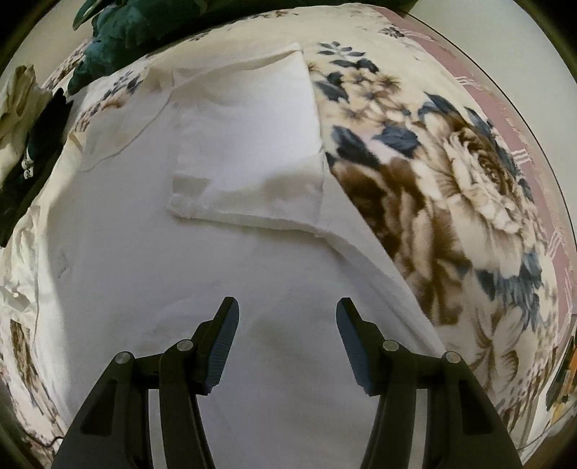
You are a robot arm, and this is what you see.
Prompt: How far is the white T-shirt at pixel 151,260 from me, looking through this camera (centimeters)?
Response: 16.1 centimeters

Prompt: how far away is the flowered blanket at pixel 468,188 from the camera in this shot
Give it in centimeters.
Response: 17.6 centimeters

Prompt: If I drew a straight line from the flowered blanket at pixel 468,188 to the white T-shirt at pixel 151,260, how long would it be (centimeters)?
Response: 32.0 centimeters

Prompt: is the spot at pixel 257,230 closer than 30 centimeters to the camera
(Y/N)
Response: Y

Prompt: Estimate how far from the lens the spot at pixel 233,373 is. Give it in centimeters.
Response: 14.1 centimeters

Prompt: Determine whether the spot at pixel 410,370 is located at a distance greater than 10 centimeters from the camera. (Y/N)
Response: N

